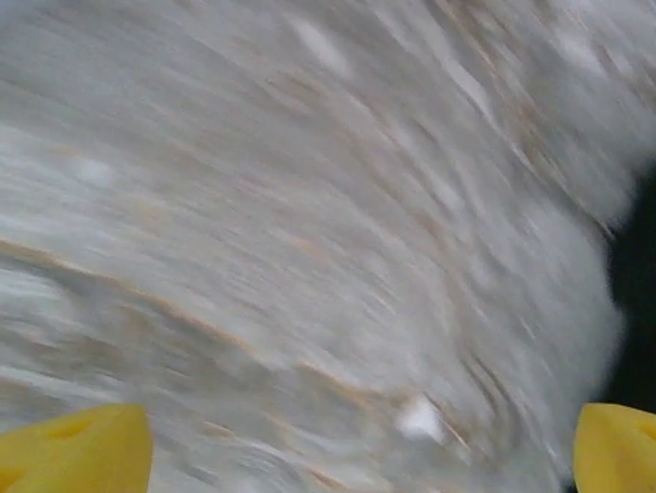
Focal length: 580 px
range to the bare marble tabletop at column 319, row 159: 26 cm
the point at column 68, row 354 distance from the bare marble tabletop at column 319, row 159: 13 cm
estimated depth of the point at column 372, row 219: 27 cm
